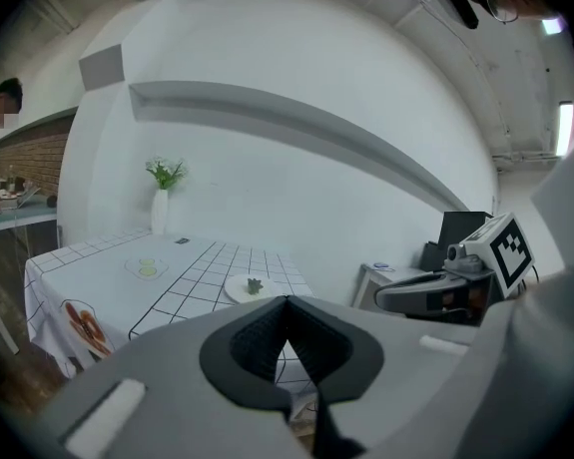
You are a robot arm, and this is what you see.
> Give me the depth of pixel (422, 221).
104.5 cm
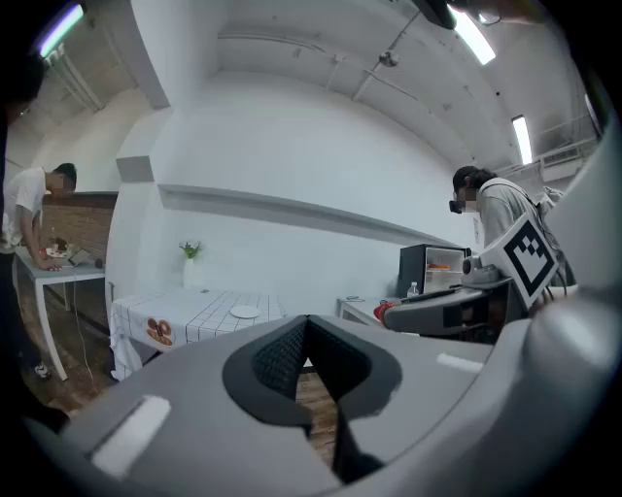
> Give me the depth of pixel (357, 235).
133.5 cm
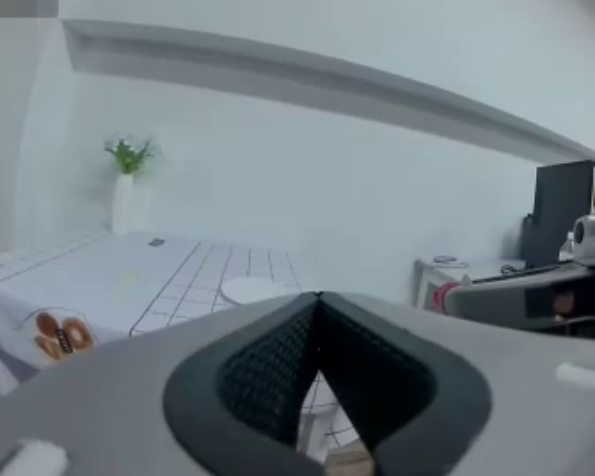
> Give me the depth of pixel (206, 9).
65.4 cm
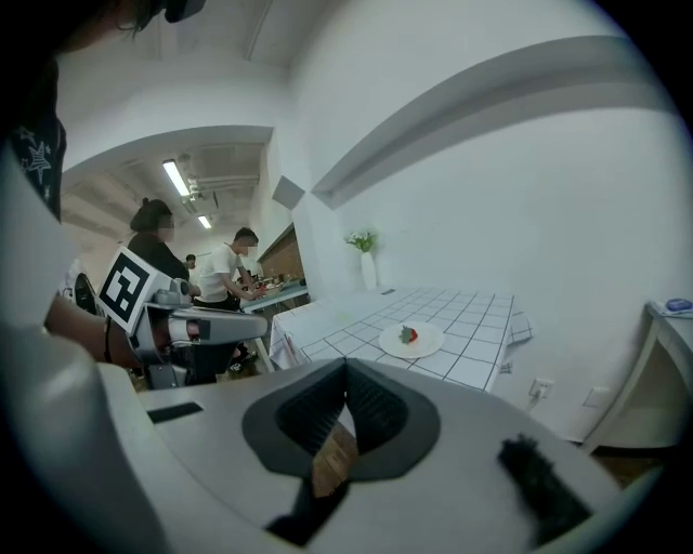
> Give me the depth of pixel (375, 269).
90.4 cm
